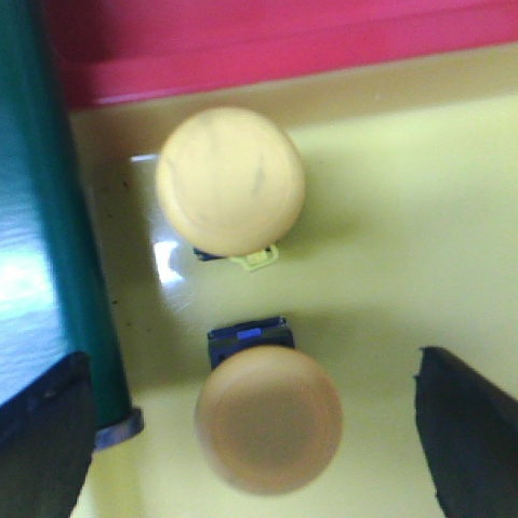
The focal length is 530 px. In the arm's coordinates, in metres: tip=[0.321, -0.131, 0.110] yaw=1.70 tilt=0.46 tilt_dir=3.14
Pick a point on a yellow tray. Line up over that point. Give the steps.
Yellow tray: at (449, 230)
Spot straight below the gripper: (263, 379)
Offset right in the picture ≈ 0.082 m
Offset up in the picture ≈ 0.046 m
Picture right, in the arm's axes = (cos(yaw), sin(yaw)) = (cos(1.70), sin(1.70)) = (-0.129, 0.992)
Picture up, in the arm's axes = (-sin(yaw), cos(yaw)) = (-0.992, -0.129)
Move = offset right × picture right + offset up × picture up = 0.082 × (-0.129, 0.992) + 0.046 × (-0.992, -0.129) = (-0.056, 0.075) m
Target = tip + move = (0.321, -0.131) + (-0.056, 0.075) = (0.265, -0.056) m
Distance to move = √((-0.056)² + 0.075²) = 0.094 m
Already lined up (within 0.02 m)? 0.094 ≥ 0.02, so no
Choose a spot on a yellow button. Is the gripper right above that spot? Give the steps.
Yellow button: at (230, 174)
Spot straight below the gripper: (263, 379)
Offset right in the picture ≈ -0.007 m
Offset up in the picture ≈ 0.052 m
Picture right, in the arm's axes = (cos(yaw), sin(yaw)) = (cos(1.70), sin(1.70)) = (-0.129, 0.992)
Picture up, in the arm's axes = (-sin(yaw), cos(yaw)) = (-0.992, -0.129)
Move = offset right × picture right + offset up × picture up = -0.007 × (-0.129, 0.992) + 0.052 × (-0.992, -0.129) = (-0.051, -0.014) m
Target = tip + move = (0.321, -0.131) + (-0.051, -0.014) = (0.270, -0.145) m
Distance to move = √((-0.051)² + (-0.014)²) = 0.053 m
Lined up (within 0.02 m)? 0.053 ≥ 0.02, so no
